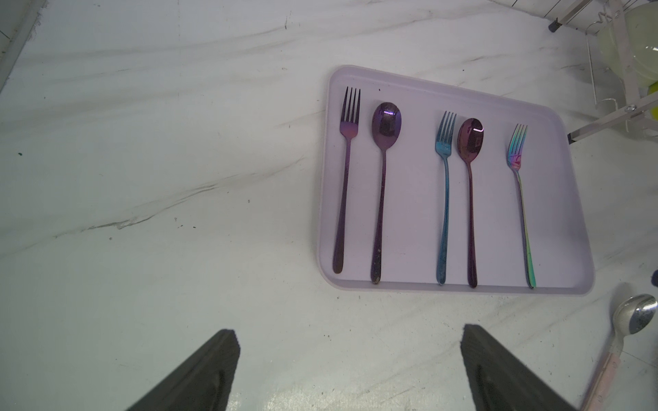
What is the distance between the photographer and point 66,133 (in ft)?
0.764

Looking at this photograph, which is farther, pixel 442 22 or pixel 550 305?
pixel 442 22

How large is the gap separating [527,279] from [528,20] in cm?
45.1

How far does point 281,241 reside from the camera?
0.250 meters

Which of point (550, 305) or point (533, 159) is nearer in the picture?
point (550, 305)

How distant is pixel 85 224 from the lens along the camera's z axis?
0.718 ft

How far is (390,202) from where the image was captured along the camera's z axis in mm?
285

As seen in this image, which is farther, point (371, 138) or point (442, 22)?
point (442, 22)

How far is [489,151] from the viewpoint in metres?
0.334

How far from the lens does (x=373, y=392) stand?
238 mm

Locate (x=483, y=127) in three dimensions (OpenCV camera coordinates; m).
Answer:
(0.223, -0.107, 0.342)

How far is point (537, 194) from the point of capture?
13.19 inches

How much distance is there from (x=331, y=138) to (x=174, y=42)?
0.217 meters

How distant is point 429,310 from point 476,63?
368 millimetres

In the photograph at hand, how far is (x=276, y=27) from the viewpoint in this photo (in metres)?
0.310

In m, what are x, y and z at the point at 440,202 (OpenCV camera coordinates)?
(0.139, -0.002, 0.299)

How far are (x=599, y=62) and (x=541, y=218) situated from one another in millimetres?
379
